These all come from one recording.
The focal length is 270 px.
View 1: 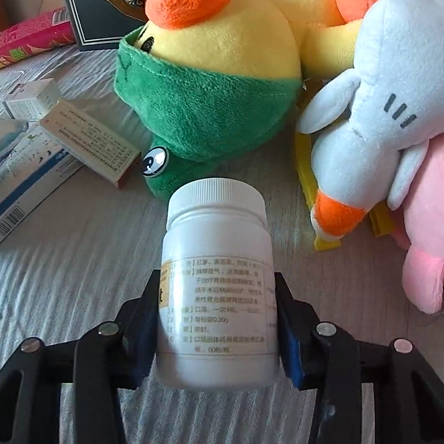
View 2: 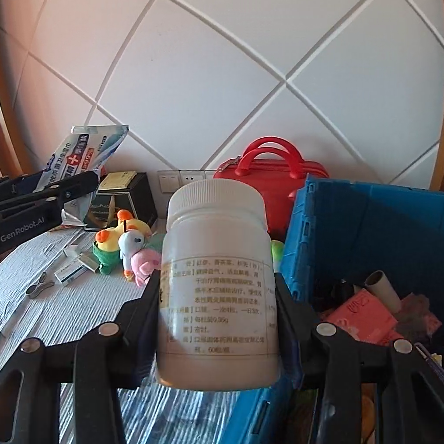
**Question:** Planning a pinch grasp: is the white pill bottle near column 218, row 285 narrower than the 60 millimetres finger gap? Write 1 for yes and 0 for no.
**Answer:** 1

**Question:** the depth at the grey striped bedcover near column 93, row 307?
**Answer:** 642 millimetres

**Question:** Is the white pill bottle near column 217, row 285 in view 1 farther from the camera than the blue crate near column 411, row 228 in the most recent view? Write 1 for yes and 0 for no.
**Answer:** 0

